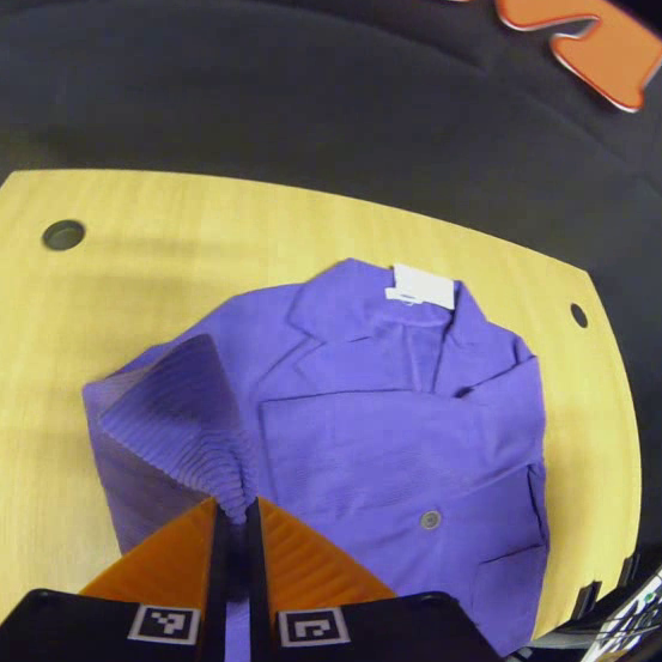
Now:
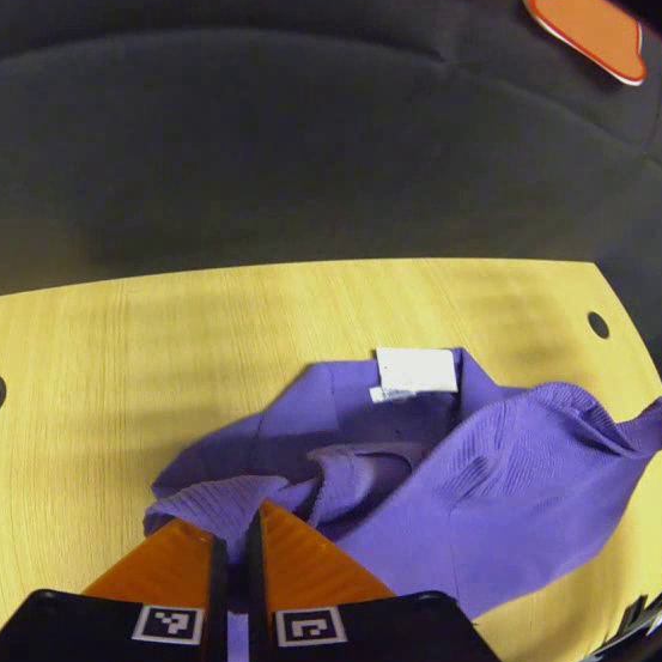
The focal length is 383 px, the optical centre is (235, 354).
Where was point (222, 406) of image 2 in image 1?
[269, 275]
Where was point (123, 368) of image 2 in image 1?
[196, 235]
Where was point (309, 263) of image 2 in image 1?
[350, 200]
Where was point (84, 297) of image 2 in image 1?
[169, 183]
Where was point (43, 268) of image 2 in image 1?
[151, 149]
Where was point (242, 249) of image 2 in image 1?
[308, 172]
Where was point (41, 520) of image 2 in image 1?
[95, 336]
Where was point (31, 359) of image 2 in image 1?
[112, 215]
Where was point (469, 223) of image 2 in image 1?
[476, 196]
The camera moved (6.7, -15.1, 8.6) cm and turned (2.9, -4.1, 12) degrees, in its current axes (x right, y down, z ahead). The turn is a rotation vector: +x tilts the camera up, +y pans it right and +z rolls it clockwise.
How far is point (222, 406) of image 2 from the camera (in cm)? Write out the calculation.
In image 1: (269, 275)
Lens distortion: too large to triangulate
Depth ≈ 35.9 cm
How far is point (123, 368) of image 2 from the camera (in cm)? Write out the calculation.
In image 1: (196, 235)
Lens distortion: too large to triangulate
Depth ≈ 38.0 cm
